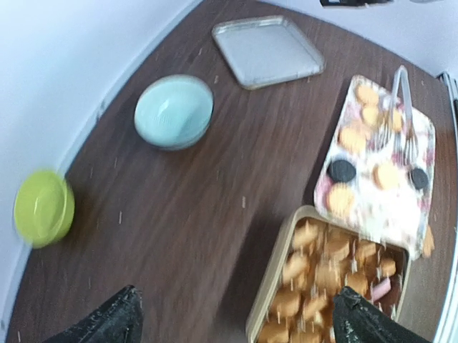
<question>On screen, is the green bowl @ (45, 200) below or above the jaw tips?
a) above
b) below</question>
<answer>a</answer>
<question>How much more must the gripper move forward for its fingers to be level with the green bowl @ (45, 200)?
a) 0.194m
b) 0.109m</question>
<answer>a</answer>
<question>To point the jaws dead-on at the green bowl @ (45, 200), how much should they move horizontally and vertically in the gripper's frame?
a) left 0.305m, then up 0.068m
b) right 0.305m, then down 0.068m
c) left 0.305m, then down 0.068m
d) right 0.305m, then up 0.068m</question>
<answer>c</answer>
